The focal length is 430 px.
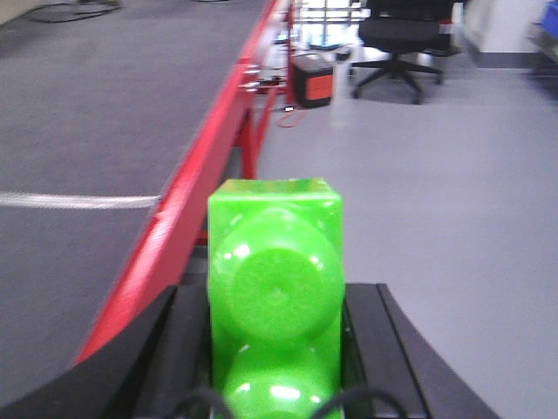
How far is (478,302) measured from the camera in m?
1.456

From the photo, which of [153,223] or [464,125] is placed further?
[464,125]

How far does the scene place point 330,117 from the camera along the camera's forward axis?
2579 mm

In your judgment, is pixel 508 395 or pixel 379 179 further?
pixel 379 179

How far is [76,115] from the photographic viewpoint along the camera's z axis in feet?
2.988

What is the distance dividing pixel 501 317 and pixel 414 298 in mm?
271

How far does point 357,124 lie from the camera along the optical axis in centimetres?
249.2

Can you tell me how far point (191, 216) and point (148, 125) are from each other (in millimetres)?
263

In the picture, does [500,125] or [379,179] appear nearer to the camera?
[379,179]

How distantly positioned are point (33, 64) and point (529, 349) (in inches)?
65.31

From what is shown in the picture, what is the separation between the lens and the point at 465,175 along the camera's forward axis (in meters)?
2.049

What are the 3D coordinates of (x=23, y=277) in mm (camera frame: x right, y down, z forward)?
(-299, 107, 532)

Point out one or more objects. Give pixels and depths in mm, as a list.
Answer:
- block [275,262]: 95 mm

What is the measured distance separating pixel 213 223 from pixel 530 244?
1.871 meters

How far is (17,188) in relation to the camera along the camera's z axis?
69.2cm

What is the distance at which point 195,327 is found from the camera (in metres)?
0.101

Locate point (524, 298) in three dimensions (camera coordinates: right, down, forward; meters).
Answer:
(0.866, 0.369, 1.466)

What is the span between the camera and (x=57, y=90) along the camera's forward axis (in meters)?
1.024
